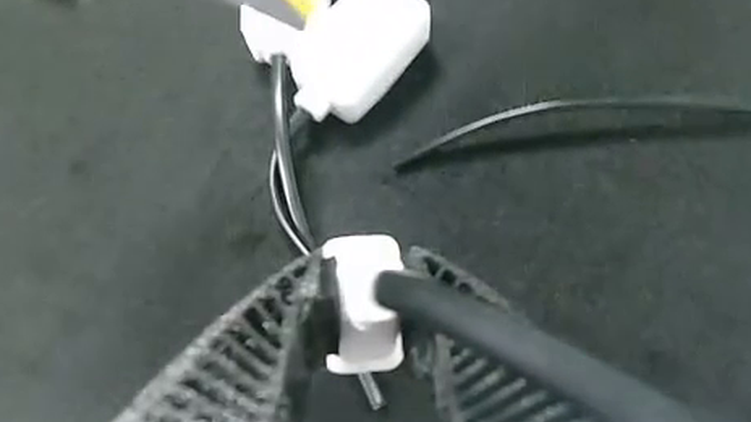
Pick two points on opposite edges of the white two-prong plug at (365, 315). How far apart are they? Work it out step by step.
Physical size ≈ 2.5 cm
Edges: (361, 235), (368, 372)
Size in pixels = √((368 - 361)² + (372 - 235)²) = 137 px
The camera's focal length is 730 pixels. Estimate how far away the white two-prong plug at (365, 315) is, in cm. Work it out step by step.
Distance from the camera = focal length · physical size / size in pixels = 730 · 2.5 / 137 = 13.3 cm
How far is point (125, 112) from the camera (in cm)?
27.3
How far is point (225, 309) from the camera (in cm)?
22.8
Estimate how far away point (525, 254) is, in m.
0.228
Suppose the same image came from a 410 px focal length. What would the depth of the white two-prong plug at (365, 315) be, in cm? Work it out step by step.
Distance from the camera = focal length · physical size / size in pixels = 410 · 2.5 / 137 = 7.5 cm
